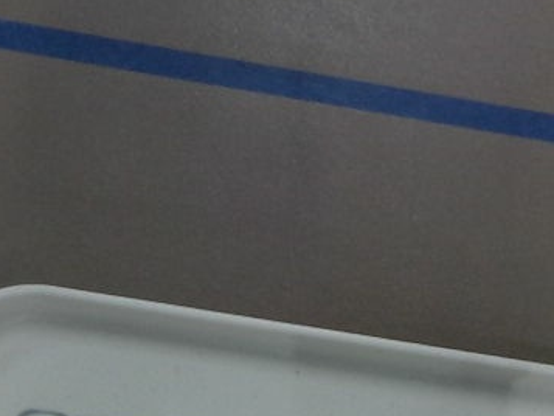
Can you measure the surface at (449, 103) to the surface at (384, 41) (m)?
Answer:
~0.031 m
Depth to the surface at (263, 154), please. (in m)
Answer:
~0.234 m
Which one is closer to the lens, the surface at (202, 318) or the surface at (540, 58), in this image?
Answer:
The surface at (202, 318)
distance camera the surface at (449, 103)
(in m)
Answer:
~0.243 m
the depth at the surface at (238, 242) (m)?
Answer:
~0.228 m
